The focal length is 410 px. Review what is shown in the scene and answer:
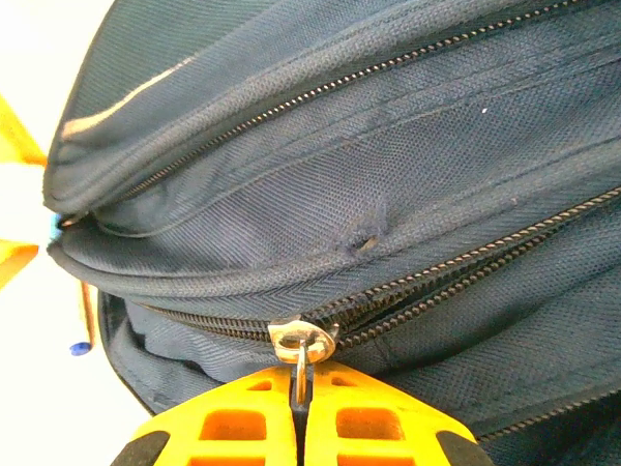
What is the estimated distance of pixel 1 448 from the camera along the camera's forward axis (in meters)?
0.30

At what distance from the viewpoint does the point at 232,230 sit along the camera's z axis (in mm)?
102

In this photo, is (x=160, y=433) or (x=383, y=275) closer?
(x=160, y=433)

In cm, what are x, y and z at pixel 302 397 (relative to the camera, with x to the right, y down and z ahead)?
(-0.1, 3.1, 7.6)

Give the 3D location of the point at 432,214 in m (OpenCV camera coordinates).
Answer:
(0.026, -0.004, 0.088)

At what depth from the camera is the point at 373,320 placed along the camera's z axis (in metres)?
0.10

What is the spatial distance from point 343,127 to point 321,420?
0.199ft

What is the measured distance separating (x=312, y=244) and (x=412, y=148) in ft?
0.10

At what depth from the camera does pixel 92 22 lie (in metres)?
0.46

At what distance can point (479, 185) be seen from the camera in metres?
0.09

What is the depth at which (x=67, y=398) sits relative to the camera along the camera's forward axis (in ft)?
0.93

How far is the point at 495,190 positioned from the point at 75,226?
0.13 metres

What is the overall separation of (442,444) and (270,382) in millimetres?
35

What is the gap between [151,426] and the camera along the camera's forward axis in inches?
2.54

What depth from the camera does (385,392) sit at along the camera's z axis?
0.08 m

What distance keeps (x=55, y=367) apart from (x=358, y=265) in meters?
0.31

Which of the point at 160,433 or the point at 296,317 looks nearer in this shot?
the point at 160,433

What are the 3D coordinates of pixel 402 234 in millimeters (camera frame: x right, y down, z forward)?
(20, 0, 89)

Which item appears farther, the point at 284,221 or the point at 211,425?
the point at 284,221

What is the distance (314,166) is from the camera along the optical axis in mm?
95

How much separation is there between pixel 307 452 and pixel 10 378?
0.38 metres
